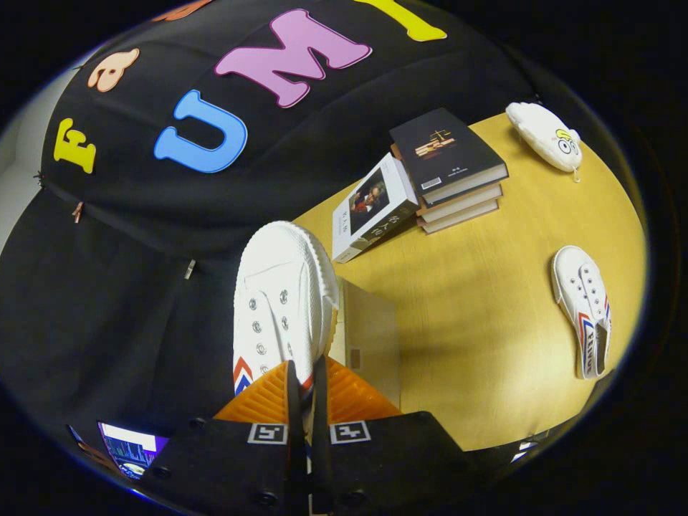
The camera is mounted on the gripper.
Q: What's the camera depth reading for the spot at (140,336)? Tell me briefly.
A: I'd estimate 70.8 cm.
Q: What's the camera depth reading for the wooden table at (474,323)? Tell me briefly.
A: I'd estimate 34.3 cm.
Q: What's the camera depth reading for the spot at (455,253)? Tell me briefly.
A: I'd estimate 42.6 cm.
